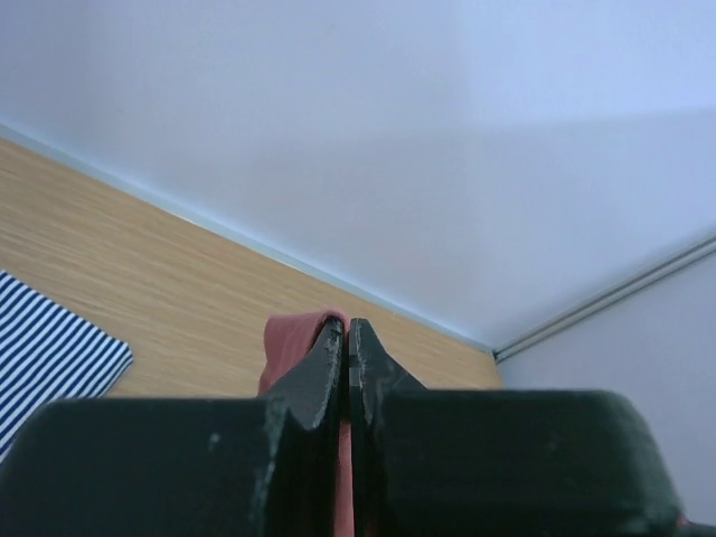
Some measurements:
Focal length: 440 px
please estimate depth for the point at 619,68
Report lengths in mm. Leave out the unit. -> 588
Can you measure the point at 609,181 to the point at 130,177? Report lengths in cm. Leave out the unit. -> 78.5
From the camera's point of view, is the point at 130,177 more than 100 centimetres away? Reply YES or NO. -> NO.
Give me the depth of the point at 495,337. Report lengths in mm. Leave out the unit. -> 1101
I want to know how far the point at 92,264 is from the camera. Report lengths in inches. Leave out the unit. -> 23.0
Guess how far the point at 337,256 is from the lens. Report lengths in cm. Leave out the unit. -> 85.3
